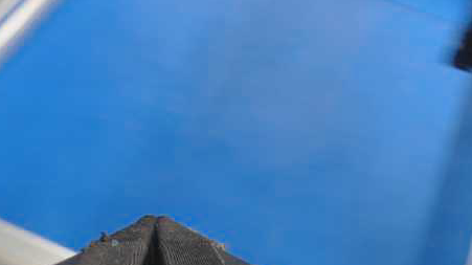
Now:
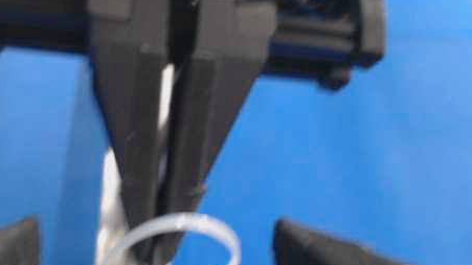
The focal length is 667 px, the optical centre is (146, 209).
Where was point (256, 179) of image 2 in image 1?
out of view
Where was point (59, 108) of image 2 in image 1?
[425, 130]
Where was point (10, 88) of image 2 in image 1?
[376, 94]
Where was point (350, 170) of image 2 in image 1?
out of view
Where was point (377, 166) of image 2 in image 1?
out of view
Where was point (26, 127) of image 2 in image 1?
[389, 141]
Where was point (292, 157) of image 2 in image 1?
out of view
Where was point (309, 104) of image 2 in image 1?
out of view
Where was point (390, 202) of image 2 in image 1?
out of view
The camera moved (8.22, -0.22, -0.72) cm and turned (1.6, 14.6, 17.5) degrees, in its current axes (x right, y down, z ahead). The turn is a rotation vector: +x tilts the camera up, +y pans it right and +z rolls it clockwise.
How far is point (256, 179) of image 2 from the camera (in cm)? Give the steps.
Same point in image 1: out of view, so can't triangulate
Depth: about 33.3 cm
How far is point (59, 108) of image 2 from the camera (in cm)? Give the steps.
Same point in image 1: (425, 130)
Lens distortion: small
Without the rotation = (425, 130) rotated by (-1.6, -14.6, -17.5) degrees = (212, 103)
Disparity in x = 212 - 59 = 153 px
Pixels from centre = 212 - 146 = 66 px
Depth = (focal length * move right - pixels from centre * move ahead) / disparity = (667 * 8.22 - 66 * (-0.72)) / 153 = (5482.74 - (-47.52)) / 153 = 5530.26 / 153 = 36.1 cm
